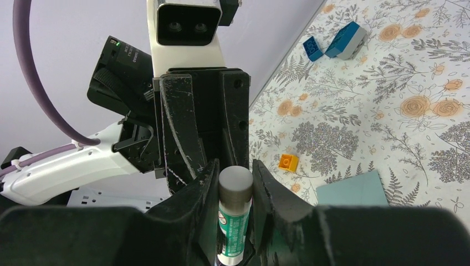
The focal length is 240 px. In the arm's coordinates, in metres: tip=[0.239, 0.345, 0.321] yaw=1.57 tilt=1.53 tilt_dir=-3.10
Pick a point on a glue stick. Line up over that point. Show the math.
Glue stick: pixel (235, 177)
Spot straight below the gripper: (402, 244)
Gap right in the image ≈ 0.008 m (as if seen from straight overhead; perspective puts the point's pixel left of the landing spot)
Gap up in the image ≈ -0.014 m (as if seen from straight overhead; perspective puts the point's pixel above the landing spot)
Image right, in the arm's axes = (cos(yaw), sin(yaw)) = (cos(1.57), sin(1.57)) = (0.001, 1.000)
Image up, in the arm's axes = (-sin(yaw), cos(yaw)) = (-1.000, 0.001)
Move = gap right * image right + gap up * image up = 0.008 * (0.001, 1.000) + (-0.014) * (-1.000, 0.001) = (0.014, 0.008) m
New position = tip + move = (0.239, 0.345) + (0.014, 0.008) = (0.253, 0.353) m
Distance to move = sqrt(0.014^2 + 0.008^2) = 0.016 m
Lined up before the move (within 0.02 m)? 0.016 < 0.02, so yes
